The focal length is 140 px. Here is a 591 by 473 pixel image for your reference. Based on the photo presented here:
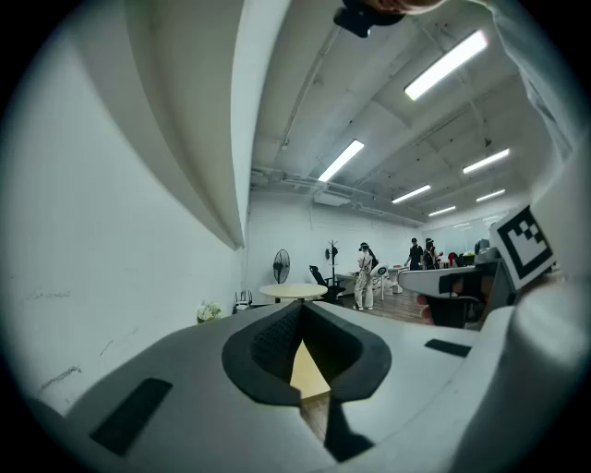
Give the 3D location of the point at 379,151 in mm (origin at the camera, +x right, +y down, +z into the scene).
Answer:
(1788, -1798, 2451)

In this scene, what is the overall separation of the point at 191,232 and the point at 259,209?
3.17m

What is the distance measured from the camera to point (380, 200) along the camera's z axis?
4.22 meters

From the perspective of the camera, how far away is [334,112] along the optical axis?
1.59 metres

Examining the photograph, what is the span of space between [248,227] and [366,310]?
3.31 meters

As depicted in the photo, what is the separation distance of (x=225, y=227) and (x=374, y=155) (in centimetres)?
322.4

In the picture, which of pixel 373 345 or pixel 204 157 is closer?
pixel 373 345

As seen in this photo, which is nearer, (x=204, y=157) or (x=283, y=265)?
(x=204, y=157)

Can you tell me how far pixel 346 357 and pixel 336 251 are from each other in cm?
388.5

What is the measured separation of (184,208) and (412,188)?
558.9 centimetres

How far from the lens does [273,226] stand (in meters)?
3.54

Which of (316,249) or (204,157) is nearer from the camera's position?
(204,157)

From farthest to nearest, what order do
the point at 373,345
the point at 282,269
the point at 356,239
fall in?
the point at 356,239
the point at 282,269
the point at 373,345

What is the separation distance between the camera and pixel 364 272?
9.116ft

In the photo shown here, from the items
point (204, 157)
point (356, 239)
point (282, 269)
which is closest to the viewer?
point (204, 157)

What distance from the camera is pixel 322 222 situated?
4.00m

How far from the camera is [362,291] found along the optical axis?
8.942 feet

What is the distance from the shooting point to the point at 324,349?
0.08m

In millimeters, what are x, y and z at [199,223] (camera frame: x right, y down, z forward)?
(-448, -60, 573)

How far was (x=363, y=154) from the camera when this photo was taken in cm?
258.7

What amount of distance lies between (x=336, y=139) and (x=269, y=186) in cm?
204.7

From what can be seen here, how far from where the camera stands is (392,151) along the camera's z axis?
2388 millimetres

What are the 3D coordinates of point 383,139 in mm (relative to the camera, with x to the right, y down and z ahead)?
(1690, -1861, 2119)
